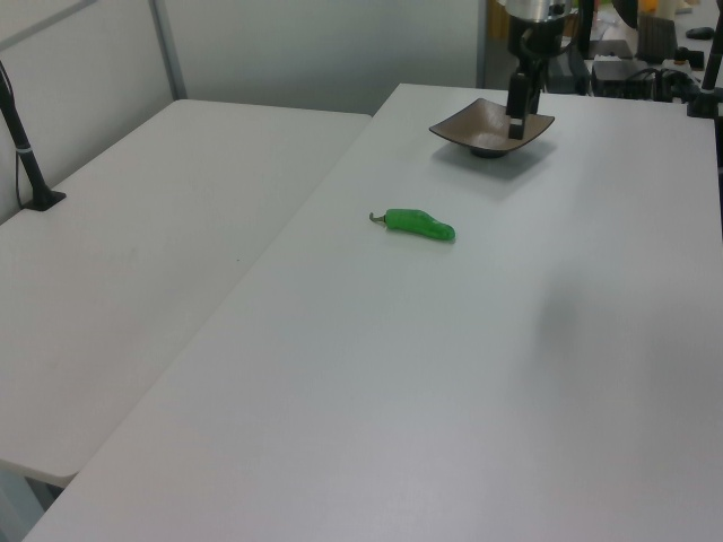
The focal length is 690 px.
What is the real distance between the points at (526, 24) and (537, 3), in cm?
5.0
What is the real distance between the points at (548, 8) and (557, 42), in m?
0.06
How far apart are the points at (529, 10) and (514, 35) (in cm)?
4.6
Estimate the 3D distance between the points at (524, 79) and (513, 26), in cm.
7.6
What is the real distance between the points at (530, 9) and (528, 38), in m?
0.04
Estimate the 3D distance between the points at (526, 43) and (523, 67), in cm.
3.3
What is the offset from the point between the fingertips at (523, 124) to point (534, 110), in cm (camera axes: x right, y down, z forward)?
2.4, -2.8, 2.5
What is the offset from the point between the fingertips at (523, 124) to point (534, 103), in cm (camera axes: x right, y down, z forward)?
2.2, -3.7, 1.9
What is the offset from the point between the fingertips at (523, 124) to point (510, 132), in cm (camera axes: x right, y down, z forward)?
-2.9, 2.0, -3.7
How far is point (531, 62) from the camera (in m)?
0.95
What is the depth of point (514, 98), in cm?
95.9
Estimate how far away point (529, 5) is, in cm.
90.5
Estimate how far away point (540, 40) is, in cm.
93.5
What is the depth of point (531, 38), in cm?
93.6
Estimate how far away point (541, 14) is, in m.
0.91
